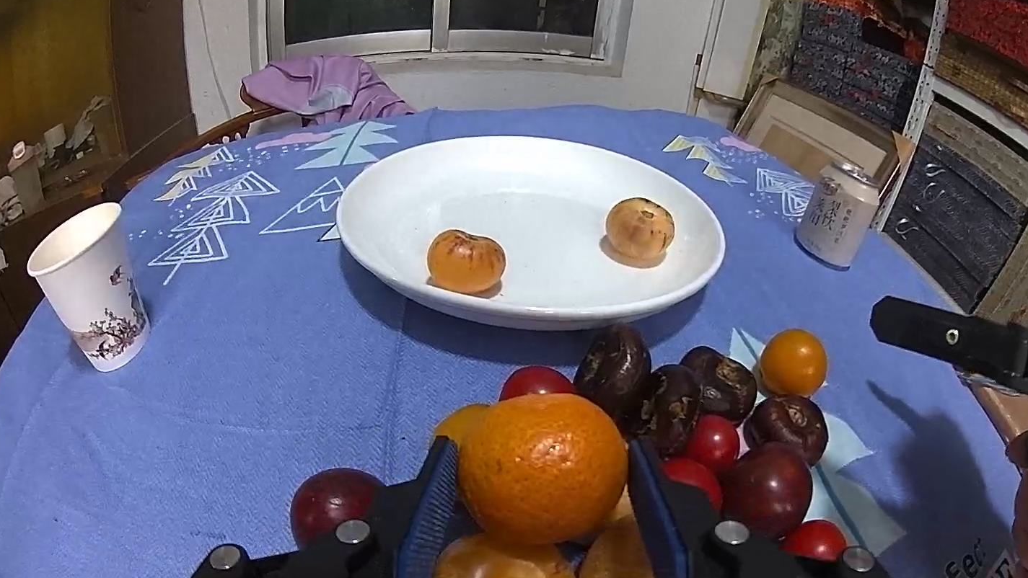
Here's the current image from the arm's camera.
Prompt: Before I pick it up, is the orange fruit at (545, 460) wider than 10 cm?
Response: nope

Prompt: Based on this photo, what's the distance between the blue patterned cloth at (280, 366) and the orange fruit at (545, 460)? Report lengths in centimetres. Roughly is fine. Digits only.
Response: 17

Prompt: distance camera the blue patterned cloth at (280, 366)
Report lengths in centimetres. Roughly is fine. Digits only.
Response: 20

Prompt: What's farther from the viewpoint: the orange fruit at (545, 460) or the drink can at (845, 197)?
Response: drink can

